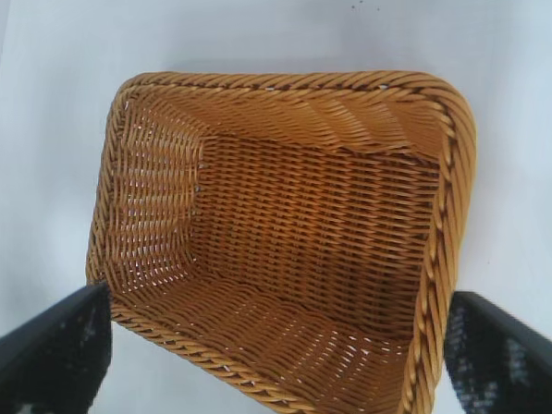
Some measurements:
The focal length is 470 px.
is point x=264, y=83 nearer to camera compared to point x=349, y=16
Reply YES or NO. YES.
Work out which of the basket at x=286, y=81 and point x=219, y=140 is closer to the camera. basket at x=286, y=81
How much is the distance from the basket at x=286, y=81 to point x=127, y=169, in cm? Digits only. 16.2
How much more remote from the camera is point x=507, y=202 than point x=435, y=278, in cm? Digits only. 6.1
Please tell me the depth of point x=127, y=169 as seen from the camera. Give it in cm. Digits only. 37.1
